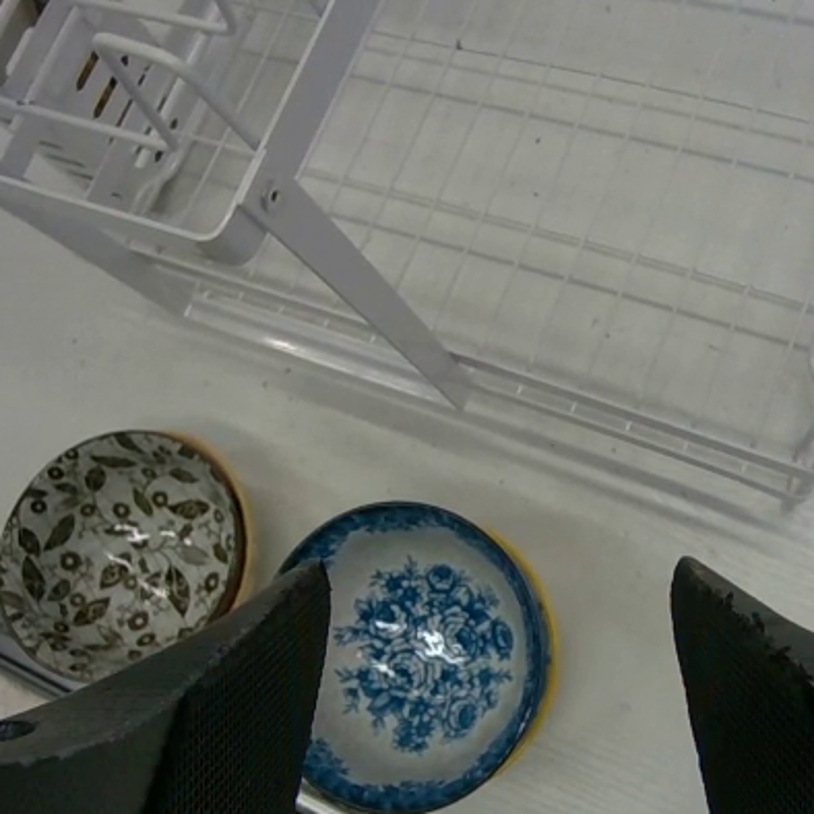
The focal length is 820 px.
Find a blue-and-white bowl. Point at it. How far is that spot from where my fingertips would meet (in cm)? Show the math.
Where the fingertips would meet: at (500, 559), depth ≈ 14.9 cm
Blue-and-white bowl: at (439, 653), depth ≈ 36.0 cm
Ahead = object depth - fingertip depth = 36.0 - 14.9 = 21.1 cm
Right of the fingertips ≈ -2.9 cm
Down from the fingertips ≈ 6.7 cm
Distance = √(ahead² + right² + down²) = √(21.1² + (-2.9)² + 6.7²) = 22.3 cm
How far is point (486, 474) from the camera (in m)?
0.413
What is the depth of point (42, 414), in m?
0.479
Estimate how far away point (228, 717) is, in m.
0.096
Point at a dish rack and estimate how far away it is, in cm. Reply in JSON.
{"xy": [608, 195], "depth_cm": 43.0}
